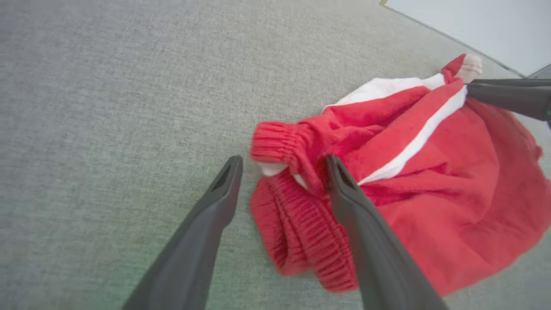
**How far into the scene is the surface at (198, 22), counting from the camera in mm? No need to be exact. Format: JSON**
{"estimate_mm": 149}

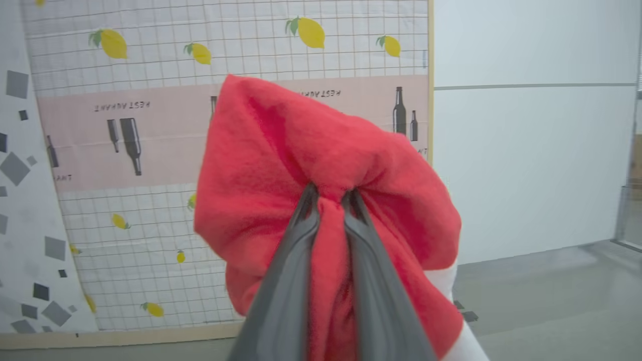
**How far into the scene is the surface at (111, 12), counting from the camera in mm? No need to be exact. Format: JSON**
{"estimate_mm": 667}

